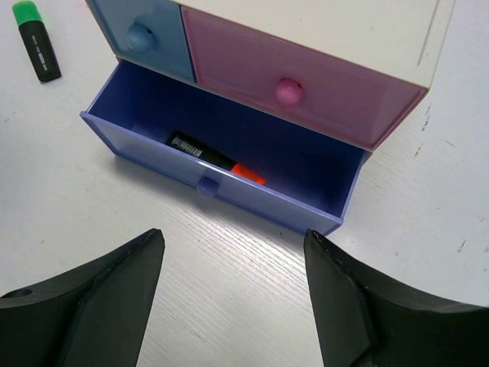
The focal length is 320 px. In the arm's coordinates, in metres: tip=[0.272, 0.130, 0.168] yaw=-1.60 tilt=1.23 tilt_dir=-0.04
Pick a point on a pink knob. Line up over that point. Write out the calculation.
Pink knob: pixel (289, 92)
Going straight down, the gripper lands at: (236, 275)
Offset right in the picture ~ 0.034 m
Offset up in the picture ~ 0.105 m
Picture right, in the arm's axes = (cos(yaw), sin(yaw)) = (cos(-1.60), sin(-1.60)) = (-0.029, -1.000)
Picture up, in the arm's axes = (-sin(yaw), cos(yaw)) = (1.000, -0.029)
Move = offset right * picture right + offset up * picture up = 0.034 * (-0.029, -1.000) + 0.105 * (1.000, -0.029) = (0.104, -0.037) m
Target = tip + move = (0.272, 0.130) + (0.104, -0.037) = (0.376, 0.093) m
Distance to move = sqrt(0.104**2 + (-0.037)**2) = 0.110 m
Already lined up (within 0.02 m)? 0.110 >= 0.02, so no
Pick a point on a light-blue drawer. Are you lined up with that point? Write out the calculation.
Light-blue drawer: pixel (143, 30)
Going straight down, the gripper lands at: (236, 275)
Offset right in the picture ~ -0.066 m
Offset up in the picture ~ 0.152 m
Picture right, in the arm's axes = (cos(yaw), sin(yaw)) = (cos(-1.60), sin(-1.60)) = (-0.029, -1.000)
Picture up, in the arm's axes = (-sin(yaw), cos(yaw)) = (1.000, -0.029)
Move = offset right * picture right + offset up * picture up = -0.066 * (-0.029, -1.000) + 0.152 * (1.000, -0.029) = (0.154, 0.062) m
Target = tip + move = (0.272, 0.130) + (0.154, 0.062) = (0.426, 0.192) m
Distance to move = sqrt(0.154**2 + 0.062**2) = 0.166 m
Lined up (within 0.02 m)? 0.166 >= 0.02, so no
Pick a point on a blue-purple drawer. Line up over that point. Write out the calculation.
Blue-purple drawer: pixel (309, 168)
Going straight down, the gripper lands at: (236, 275)
Offset right in the picture ~ 0.072 m
Offset up in the picture ~ 0.107 m
Picture right, in the arm's axes = (cos(yaw), sin(yaw)) = (cos(-1.60), sin(-1.60)) = (-0.029, -1.000)
Picture up, in the arm's axes = (-sin(yaw), cos(yaw)) = (1.000, -0.029)
Move = offset right * picture right + offset up * picture up = 0.072 * (-0.029, -1.000) + 0.107 * (1.000, -0.029) = (0.105, -0.075) m
Target = tip + move = (0.272, 0.130) + (0.105, -0.075) = (0.377, 0.055) m
Distance to move = sqrt(0.105**2 + (-0.075)**2) = 0.129 m
Already lined up (within 0.02 m)? 0.129 >= 0.02, so no
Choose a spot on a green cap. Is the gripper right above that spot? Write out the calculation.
Green cap: pixel (21, 14)
Going straight down, the gripper lands at: (236, 275)
Offset right in the picture ~ -0.249 m
Offset up in the picture ~ 0.285 m
Picture right, in the arm's axes = (cos(yaw), sin(yaw)) = (cos(-1.60), sin(-1.60)) = (-0.029, -1.000)
Picture up, in the arm's axes = (-sin(yaw), cos(yaw)) = (1.000, -0.029)
Move = offset right * picture right + offset up * picture up = -0.249 * (-0.029, -1.000) + 0.285 * (1.000, -0.029) = (0.292, 0.241) m
Target = tip + move = (0.272, 0.130) + (0.292, 0.241) = (0.564, 0.371) m
Distance to move = sqrt(0.292**2 + 0.241**2) = 0.379 m
Lined up (within 0.02 m)? 0.379 >= 0.02, so no
